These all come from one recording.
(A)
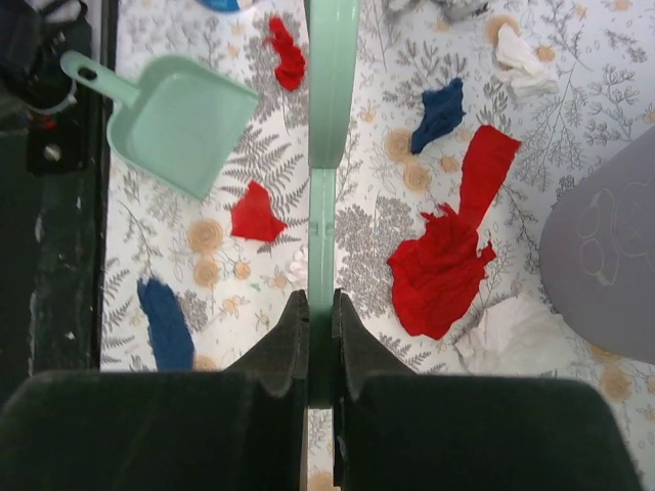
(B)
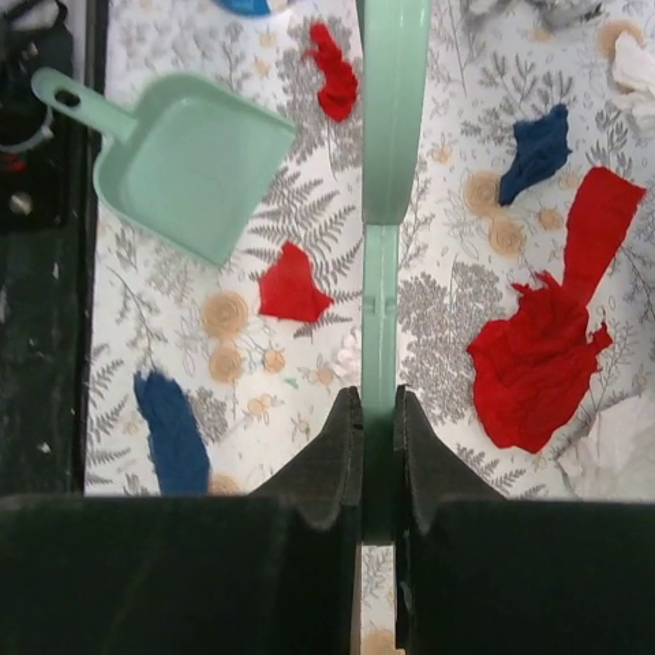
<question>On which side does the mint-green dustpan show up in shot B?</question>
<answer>Left.</answer>
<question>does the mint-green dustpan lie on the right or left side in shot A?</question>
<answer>Left.</answer>
